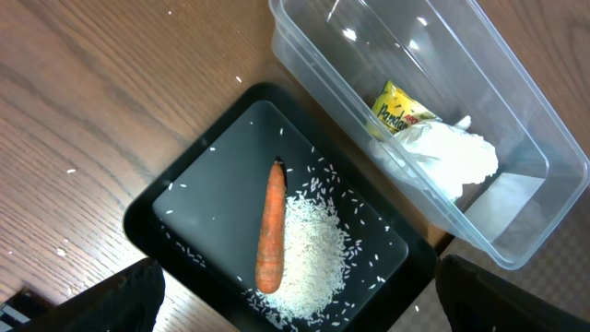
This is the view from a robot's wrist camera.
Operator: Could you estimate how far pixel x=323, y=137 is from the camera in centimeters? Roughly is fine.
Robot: 31 centimetres
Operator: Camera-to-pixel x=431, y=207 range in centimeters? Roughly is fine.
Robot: 30 centimetres
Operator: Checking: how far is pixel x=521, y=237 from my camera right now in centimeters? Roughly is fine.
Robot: 29 centimetres
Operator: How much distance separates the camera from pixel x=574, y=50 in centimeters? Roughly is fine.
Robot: 39 centimetres
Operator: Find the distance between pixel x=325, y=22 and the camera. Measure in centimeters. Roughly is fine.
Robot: 31 centimetres
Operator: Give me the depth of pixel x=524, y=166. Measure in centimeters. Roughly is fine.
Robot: 33 centimetres
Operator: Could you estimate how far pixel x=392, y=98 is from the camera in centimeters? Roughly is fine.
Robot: 32 centimetres
